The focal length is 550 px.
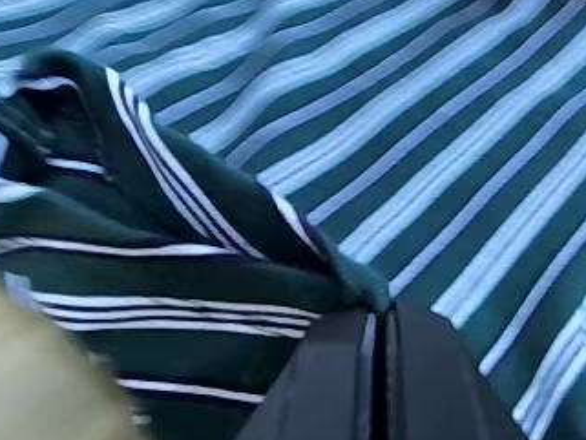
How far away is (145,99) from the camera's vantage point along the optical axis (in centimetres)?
21.4

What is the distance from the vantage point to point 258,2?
0.257 metres

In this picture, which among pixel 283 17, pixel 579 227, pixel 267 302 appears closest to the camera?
pixel 267 302

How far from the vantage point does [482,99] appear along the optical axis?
228mm

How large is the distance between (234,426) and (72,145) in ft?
0.298

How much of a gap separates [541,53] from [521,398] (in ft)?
0.581

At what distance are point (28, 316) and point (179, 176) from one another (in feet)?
0.219

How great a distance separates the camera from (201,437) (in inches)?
4.69

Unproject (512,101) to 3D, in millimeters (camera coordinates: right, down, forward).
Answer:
(93, -50, 228)

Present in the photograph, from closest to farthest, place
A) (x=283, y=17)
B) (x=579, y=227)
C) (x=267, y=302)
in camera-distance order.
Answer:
(x=267, y=302)
(x=579, y=227)
(x=283, y=17)

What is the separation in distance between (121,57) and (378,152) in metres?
0.106

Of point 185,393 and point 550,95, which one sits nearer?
point 185,393

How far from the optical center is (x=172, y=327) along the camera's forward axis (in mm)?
127

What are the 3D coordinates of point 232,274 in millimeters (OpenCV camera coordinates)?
(-13, 12, 124)

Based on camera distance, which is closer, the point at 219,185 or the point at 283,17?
the point at 219,185

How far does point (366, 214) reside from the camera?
187 millimetres

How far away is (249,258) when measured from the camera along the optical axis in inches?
4.91

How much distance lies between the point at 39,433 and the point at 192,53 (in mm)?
150

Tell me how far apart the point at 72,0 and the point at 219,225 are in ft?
0.549

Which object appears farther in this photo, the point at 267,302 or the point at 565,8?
the point at 565,8

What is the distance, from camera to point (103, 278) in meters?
0.134

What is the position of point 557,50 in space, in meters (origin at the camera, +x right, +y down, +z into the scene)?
(0.125, -0.080, 0.253)

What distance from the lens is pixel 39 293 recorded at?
0.139 m
